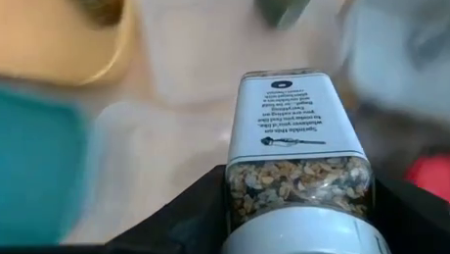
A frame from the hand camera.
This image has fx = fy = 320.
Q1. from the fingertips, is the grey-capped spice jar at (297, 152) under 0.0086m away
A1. Nope.

